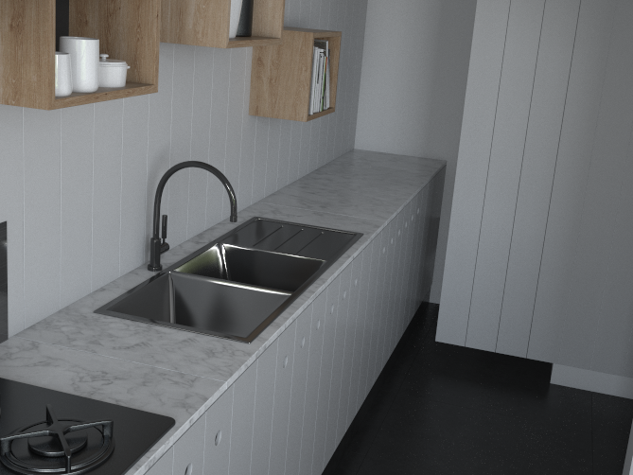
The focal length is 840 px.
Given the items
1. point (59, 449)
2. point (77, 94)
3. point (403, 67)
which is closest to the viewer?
point (59, 449)

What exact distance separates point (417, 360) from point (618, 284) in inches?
41.6

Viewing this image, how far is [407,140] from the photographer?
16.3 ft

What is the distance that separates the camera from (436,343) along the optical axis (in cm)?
455

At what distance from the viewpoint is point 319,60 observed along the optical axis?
3.36 m

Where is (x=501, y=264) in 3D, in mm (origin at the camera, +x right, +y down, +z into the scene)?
(903, 131, 4091)

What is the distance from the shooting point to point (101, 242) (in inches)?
94.5

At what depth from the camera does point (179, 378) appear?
191 centimetres

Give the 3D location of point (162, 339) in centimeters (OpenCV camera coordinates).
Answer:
(-39, 26, 212)

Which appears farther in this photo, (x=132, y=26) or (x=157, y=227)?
(x=157, y=227)

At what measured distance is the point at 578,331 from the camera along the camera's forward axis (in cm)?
405

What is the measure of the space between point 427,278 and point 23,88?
3489 mm

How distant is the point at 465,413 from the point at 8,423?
2.52 meters

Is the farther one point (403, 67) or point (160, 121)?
point (403, 67)

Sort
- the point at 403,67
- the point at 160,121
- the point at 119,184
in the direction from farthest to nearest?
the point at 403,67, the point at 160,121, the point at 119,184

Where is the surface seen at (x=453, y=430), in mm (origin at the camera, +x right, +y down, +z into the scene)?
(594, 829, 3629)

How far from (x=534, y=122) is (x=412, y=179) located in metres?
0.71

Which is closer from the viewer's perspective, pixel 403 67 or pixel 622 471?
pixel 622 471

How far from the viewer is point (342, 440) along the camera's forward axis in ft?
10.8

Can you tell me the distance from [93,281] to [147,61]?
0.70 meters

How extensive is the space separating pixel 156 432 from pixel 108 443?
4.2 inches

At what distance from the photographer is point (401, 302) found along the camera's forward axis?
4119mm

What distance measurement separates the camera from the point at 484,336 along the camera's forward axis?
13.8 ft
